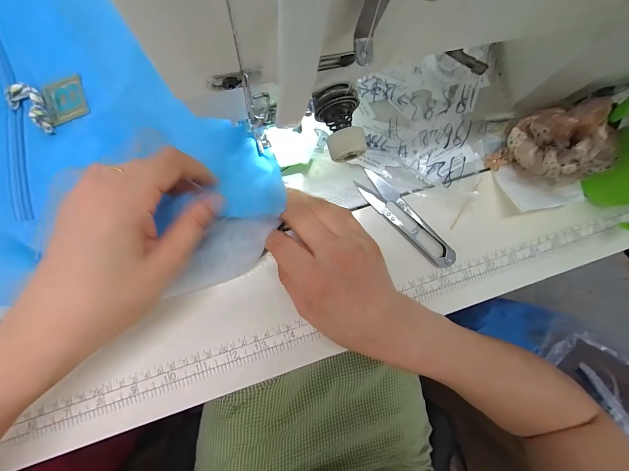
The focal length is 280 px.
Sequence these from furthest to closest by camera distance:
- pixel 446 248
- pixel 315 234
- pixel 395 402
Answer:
1. pixel 395 402
2. pixel 446 248
3. pixel 315 234

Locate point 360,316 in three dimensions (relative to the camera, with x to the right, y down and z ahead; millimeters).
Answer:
(34, 61, 213)

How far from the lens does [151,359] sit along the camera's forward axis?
241 mm

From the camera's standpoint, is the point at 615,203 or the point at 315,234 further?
the point at 615,203

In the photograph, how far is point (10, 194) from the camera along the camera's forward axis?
0.219 meters

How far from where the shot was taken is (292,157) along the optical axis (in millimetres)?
262

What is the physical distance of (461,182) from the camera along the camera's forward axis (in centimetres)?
28.3

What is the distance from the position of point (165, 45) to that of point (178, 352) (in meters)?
0.232

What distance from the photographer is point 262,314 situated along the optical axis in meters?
0.255

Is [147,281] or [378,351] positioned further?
[378,351]

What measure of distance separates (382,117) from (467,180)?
107mm

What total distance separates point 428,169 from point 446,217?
0.051m

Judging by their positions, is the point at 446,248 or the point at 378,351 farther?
the point at 446,248

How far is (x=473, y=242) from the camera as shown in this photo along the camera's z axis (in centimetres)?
28.1

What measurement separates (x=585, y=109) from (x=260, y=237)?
288 mm

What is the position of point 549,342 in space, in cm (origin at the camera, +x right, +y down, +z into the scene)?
(48.2, 21.9, 58.3)

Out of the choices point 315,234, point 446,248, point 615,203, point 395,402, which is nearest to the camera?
point 315,234

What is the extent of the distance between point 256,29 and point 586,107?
0.280 m

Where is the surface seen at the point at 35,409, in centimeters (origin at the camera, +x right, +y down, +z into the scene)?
(-22.3, 13.9, 22.7)

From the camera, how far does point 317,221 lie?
223 mm

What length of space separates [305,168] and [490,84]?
21.4cm

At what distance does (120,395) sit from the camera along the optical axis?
23.4 cm

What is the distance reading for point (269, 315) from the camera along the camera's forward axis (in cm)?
25.5
